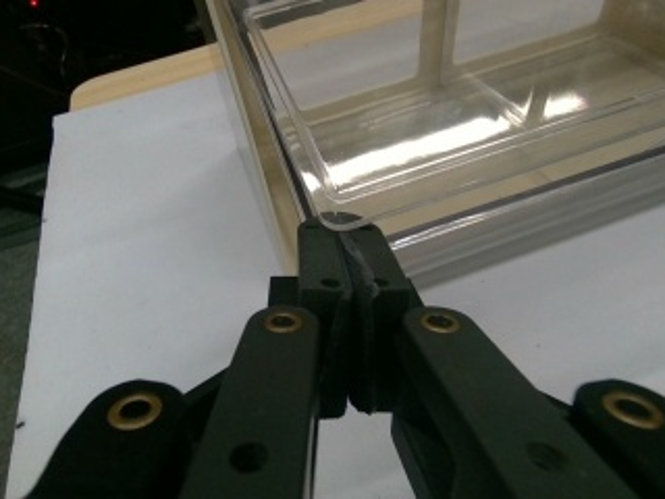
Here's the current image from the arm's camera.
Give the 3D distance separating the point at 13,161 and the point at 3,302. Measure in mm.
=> About 426 mm.
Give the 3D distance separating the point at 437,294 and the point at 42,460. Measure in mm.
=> About 168 mm.
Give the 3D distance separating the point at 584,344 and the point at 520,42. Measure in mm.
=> About 213 mm.
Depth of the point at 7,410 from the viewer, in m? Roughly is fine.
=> About 0.79 m.
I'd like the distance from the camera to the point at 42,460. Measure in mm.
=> About 161 mm.
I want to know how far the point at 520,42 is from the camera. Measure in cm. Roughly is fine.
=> About 30 cm.
